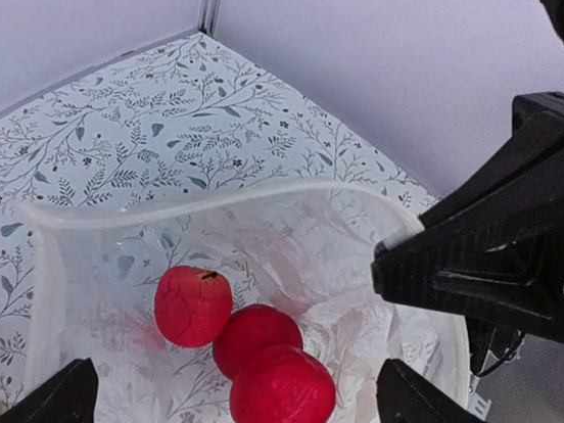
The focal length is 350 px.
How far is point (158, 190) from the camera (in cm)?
44.7
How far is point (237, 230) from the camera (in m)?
0.43
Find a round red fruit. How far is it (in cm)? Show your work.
Location: (194, 296)
Opposite edges: (155, 301), (229, 314)
Apparent size = √((229 - 155)² + (314 - 301)²) = 75 px
True size ≈ 6.0 cm
Depth = focal length × true size / apparent size = 350 × 6.0 / 75 = 28.0 cm
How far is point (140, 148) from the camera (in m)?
0.48
